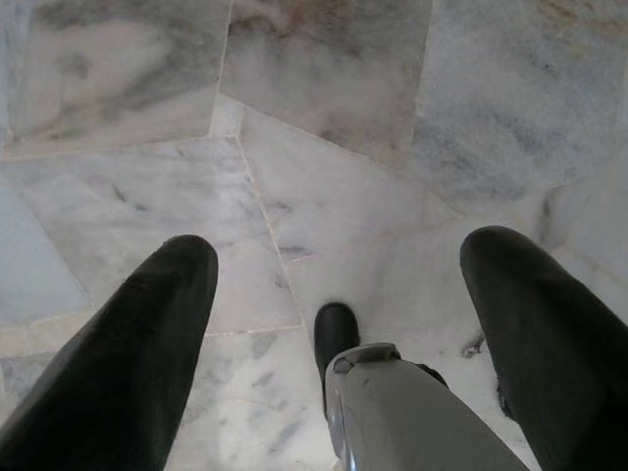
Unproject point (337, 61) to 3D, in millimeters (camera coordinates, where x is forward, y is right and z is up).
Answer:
(628, 29, 279)

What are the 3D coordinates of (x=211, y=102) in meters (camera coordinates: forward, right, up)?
(0.631, -0.170, 0.215)

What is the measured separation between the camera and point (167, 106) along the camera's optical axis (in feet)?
2.07

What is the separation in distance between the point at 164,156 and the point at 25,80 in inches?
10.06

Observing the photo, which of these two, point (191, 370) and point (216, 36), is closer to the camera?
point (191, 370)

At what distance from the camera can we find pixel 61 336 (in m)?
0.65

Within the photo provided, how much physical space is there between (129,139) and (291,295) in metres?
0.36

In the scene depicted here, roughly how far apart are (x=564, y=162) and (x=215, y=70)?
0.58 m

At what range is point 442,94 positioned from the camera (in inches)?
24.88

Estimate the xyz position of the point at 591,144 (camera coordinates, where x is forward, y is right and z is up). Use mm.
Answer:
(638, 439, 150)

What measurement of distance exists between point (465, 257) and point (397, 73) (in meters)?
0.60

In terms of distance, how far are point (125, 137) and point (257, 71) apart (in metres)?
0.24

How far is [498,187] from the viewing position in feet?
2.09

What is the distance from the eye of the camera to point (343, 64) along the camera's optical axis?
0.63 metres

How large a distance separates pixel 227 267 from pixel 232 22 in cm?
39.0

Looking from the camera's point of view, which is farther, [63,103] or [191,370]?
[63,103]

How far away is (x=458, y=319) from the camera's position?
64.1 centimetres

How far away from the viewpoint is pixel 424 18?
628mm

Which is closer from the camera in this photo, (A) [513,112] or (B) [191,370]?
(B) [191,370]

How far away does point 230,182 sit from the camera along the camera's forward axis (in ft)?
2.08

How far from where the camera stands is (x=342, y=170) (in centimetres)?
63.3
